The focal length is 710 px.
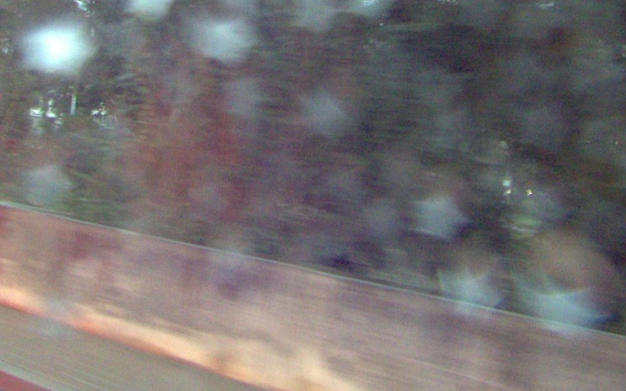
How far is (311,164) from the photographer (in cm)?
631

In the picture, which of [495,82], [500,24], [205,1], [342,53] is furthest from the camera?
[205,1]

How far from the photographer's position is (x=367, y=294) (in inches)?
239

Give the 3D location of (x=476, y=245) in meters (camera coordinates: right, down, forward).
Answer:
(1.36, 0.41, 6.23)

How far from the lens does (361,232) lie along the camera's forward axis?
6135 mm

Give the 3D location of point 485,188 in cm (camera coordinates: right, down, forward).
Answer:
(157, -7, 680)

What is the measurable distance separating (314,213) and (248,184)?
0.66 meters

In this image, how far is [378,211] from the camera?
20.0 feet

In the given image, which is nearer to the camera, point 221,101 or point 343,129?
point 343,129

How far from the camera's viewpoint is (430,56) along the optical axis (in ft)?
24.2

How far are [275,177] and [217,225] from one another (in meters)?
0.73

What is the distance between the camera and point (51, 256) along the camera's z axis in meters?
5.34

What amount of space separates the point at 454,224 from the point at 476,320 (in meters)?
0.81

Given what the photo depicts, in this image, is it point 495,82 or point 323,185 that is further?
point 323,185

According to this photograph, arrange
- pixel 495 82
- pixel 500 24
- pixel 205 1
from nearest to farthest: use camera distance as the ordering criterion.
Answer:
pixel 495 82 < pixel 500 24 < pixel 205 1

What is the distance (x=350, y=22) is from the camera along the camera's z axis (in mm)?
6959

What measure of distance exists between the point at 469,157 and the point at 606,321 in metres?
1.76

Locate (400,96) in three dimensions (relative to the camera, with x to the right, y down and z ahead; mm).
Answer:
(805, -896, 6793)

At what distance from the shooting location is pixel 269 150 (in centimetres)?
651

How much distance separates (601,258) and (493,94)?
1.46m

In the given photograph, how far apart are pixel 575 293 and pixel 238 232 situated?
9.49 feet

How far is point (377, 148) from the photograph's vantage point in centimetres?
626

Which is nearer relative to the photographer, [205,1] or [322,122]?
[322,122]
